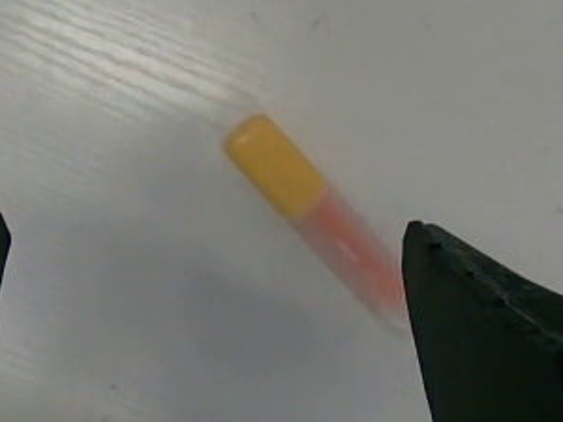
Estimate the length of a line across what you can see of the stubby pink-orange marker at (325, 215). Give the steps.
Actual size ≈ 2.3 cm
Endpoints: (303, 236), (342, 201)
Size in the image = √((342 − 303)² + (236 − 201)²) = 52 px
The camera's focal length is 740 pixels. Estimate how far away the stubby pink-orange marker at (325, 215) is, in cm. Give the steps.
Distance from the camera = focal length × actual size ÷ size in the image = 740 × 2.3 ÷ 52 = 32.7 cm
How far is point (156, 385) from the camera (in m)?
0.321
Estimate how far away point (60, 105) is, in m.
0.314
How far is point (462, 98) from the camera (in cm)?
32.6
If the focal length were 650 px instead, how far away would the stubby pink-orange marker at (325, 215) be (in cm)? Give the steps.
Distance from the camera = focal length × actual size ÷ size in the image = 650 × 2.3 ÷ 52 = 28.7 cm
